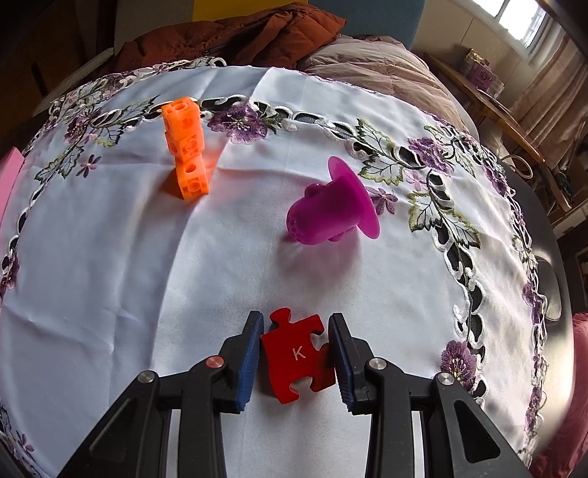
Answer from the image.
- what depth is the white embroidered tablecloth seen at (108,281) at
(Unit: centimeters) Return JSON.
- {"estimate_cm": 11.1}
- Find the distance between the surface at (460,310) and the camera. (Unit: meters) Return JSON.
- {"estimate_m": 0.142}
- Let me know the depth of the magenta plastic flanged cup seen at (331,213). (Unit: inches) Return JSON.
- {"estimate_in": 5.0}
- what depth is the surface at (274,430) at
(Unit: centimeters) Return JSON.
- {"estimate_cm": 9.1}
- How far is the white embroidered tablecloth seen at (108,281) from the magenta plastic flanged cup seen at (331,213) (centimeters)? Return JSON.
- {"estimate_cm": 14.4}
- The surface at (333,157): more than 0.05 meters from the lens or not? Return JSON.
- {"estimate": true}
